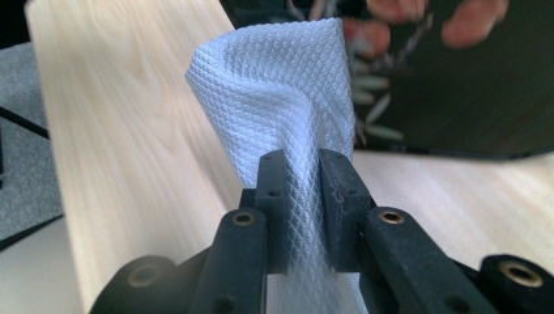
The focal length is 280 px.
| depth to the white wiping cloth at (288,85) | 10.1 cm |
| range to the surface at (380,297) | 6.6 cm |
| farther of the surface at (531,221) and the surface at (80,160) | the surface at (80,160) |
| distance from camera to the surface at (533,144) | 13.6 cm |
